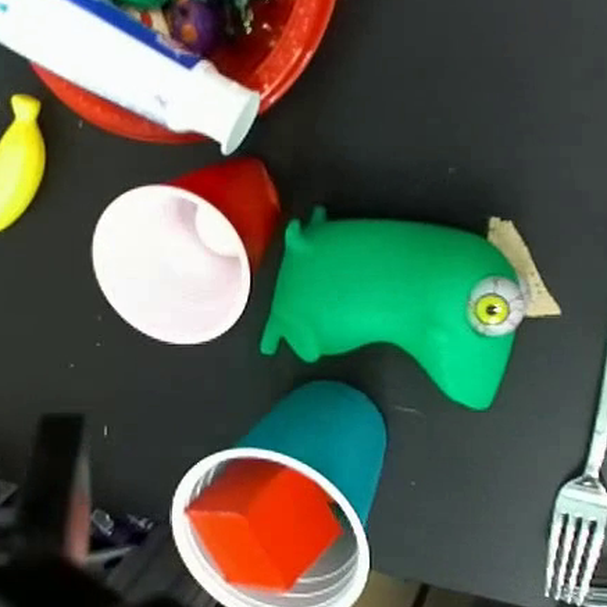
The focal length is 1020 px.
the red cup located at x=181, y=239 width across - 8.9 centimeters
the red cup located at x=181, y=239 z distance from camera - 50.1 centimeters
